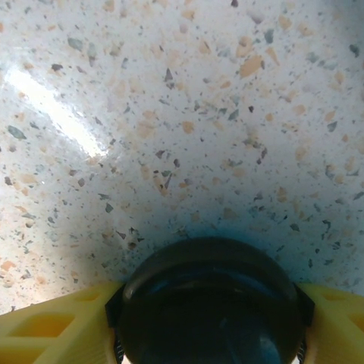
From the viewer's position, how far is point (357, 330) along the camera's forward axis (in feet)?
0.191

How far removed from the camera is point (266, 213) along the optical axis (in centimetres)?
7.9

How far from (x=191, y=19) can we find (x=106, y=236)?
0.060m

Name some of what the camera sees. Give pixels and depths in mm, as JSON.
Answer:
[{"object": "round black case", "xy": [208, 300], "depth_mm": 68}]

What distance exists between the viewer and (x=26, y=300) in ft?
0.321

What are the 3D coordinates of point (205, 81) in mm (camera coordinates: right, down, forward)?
(5, -23, 68)

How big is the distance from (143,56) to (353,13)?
46 mm

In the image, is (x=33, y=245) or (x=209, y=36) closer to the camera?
(x=209, y=36)

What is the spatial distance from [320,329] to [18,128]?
8.9cm

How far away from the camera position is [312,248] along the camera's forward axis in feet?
0.270

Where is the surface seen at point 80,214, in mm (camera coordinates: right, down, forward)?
(-28, 9, 84)

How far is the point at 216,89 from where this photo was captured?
0.069m

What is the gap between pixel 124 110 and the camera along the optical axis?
2.85 inches

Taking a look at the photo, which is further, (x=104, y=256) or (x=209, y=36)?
(x=104, y=256)

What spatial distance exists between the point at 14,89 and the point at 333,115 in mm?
76

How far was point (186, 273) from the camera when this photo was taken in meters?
0.070

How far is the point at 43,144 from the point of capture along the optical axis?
0.254ft
